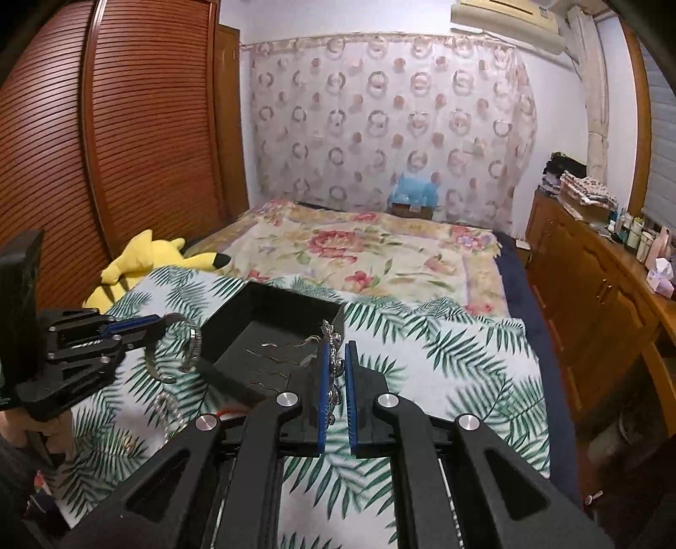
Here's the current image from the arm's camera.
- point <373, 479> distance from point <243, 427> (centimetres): 17.5
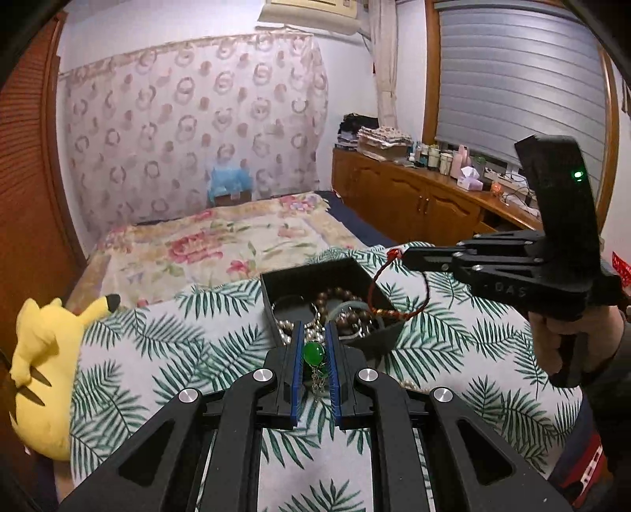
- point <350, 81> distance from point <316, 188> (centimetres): 114.2
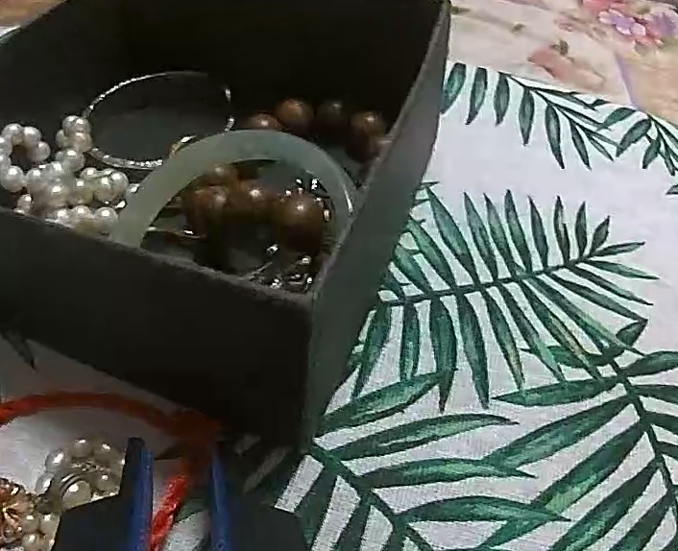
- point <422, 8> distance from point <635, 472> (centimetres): 14.2
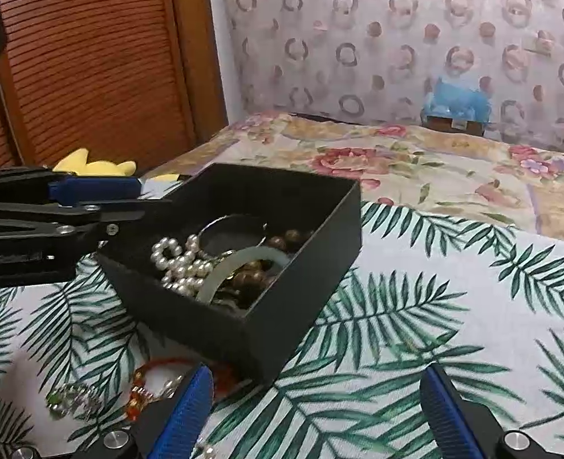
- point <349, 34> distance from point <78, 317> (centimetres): 203.1
